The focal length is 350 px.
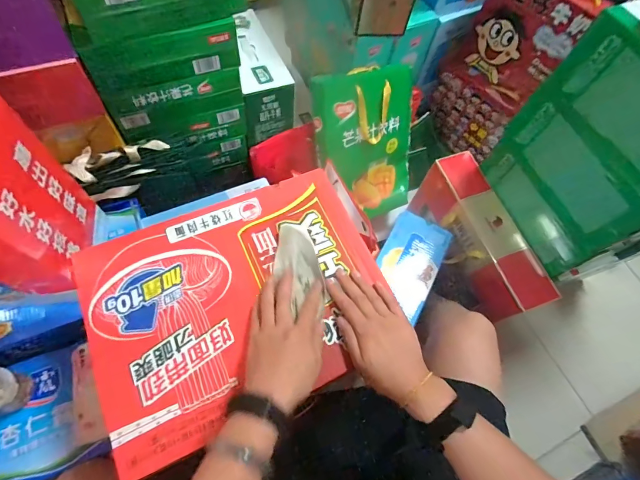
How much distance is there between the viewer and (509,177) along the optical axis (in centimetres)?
84.0

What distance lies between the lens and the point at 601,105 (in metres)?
0.607

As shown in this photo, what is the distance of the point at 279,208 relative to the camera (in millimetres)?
546

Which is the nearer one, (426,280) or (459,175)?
(426,280)

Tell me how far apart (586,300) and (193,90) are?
145.1cm

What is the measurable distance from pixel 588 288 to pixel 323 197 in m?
1.233

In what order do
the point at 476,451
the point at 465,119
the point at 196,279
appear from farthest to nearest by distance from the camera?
the point at 465,119, the point at 196,279, the point at 476,451

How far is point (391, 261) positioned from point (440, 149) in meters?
0.603

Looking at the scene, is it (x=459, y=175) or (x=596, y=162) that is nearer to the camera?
(x=596, y=162)

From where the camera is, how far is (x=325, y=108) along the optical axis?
2.921ft

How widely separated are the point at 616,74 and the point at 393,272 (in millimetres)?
522

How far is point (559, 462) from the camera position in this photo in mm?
1057

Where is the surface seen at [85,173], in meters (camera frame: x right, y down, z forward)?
(-0.455, -0.129, 0.683)

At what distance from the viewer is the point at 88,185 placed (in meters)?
0.679

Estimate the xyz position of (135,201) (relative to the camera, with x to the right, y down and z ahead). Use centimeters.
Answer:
(-37.9, -7.9, 72.0)

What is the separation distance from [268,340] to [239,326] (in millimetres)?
67

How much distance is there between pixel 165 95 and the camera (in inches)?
27.16

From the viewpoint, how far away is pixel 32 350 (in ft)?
2.023

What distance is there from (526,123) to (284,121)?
21.88 inches

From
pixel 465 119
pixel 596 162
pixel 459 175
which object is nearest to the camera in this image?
pixel 596 162

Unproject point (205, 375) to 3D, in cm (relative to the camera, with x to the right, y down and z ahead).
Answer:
(-14.3, 16.8, 43.8)

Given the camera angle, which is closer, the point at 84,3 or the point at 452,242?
the point at 84,3

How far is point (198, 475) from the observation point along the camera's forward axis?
0.309 m
